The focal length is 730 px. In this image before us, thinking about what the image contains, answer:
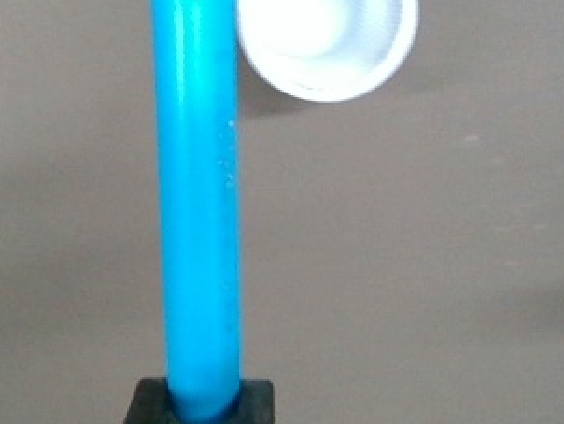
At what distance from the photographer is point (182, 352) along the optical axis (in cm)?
14.3

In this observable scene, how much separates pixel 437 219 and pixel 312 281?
0.328ft

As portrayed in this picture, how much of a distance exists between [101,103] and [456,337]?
31.5 centimetres

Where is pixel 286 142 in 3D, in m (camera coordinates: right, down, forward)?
(0.002, -0.048, 0.495)

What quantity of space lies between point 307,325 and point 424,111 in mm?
180

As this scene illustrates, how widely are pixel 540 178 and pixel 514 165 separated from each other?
2.3 centimetres

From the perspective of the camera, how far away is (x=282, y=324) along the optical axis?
1.788 feet

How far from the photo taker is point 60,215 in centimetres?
49.8

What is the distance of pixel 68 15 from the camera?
451mm

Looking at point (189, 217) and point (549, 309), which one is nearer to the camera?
point (189, 217)

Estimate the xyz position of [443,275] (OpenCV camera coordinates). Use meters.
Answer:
(0.118, 0.046, 0.542)

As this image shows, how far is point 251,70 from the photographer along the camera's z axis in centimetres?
47.4

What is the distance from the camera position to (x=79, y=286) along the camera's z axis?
20.41 inches

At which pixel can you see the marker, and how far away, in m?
[197, 176], 0.132 m

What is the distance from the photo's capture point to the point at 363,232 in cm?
52.4

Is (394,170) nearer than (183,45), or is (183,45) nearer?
(183,45)

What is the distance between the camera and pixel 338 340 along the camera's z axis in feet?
1.816

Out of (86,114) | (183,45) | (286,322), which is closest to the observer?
(183,45)
